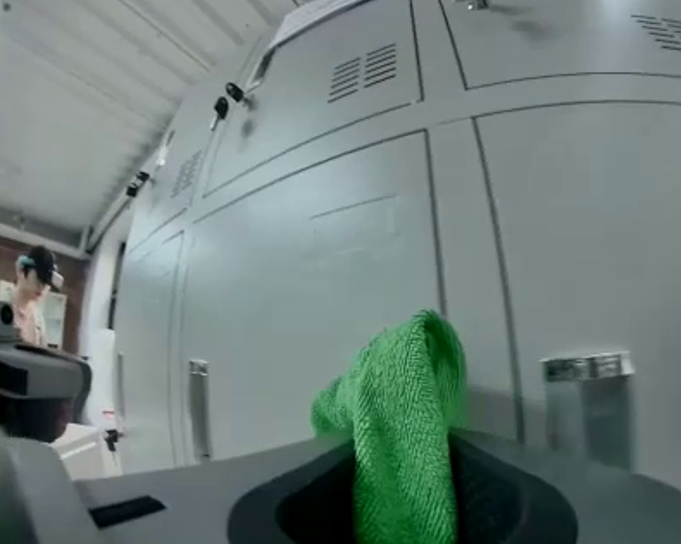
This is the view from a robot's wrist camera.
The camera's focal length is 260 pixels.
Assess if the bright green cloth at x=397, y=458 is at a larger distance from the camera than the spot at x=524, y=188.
No.
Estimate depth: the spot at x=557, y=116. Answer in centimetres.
From the look of it, the spot at x=557, y=116 is 11.1 centimetres from the camera.
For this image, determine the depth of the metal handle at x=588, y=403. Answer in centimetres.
In this image, the depth of the metal handle at x=588, y=403 is roughly 7.0 centimetres.
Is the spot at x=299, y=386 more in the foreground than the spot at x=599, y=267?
No.
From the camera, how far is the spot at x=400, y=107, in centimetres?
Measured from the camera, the spot at x=400, y=107 is 17.7 centimetres away.
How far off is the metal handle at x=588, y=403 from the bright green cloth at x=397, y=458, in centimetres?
Going straight from the bright green cloth at x=397, y=458 to the metal handle at x=588, y=403 covers 8.8 centimetres.
